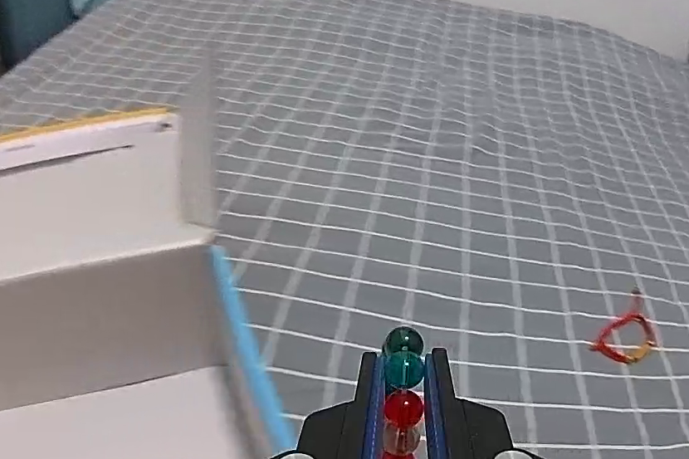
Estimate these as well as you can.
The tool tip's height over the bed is 8.1 inches.
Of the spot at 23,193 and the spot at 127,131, the spot at 23,193 is lower.
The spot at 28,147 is 3.3 inches above the bed.
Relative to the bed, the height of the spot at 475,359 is 0.0 inches.
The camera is 12.4 inches above the bed.
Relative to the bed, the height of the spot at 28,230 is 0.7 inches.
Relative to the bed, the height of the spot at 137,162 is 2.1 inches.
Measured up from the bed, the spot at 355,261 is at 0.0 inches.
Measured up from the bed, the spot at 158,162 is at 2.0 inches.
